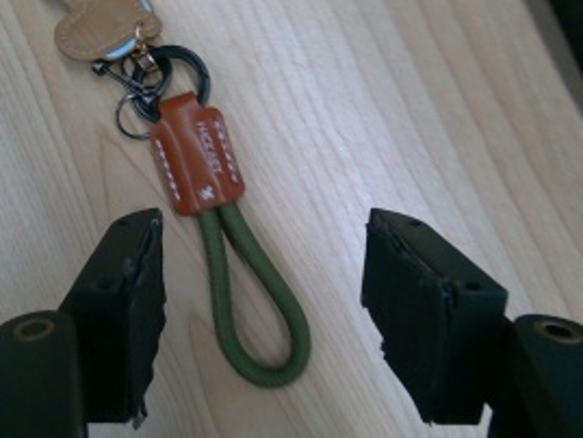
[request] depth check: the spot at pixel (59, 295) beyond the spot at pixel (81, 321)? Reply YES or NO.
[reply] YES
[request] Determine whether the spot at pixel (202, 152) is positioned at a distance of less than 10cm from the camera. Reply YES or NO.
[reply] NO
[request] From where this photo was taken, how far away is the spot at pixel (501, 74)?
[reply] about 17.8cm
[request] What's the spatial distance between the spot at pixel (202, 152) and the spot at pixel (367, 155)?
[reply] about 5.9cm
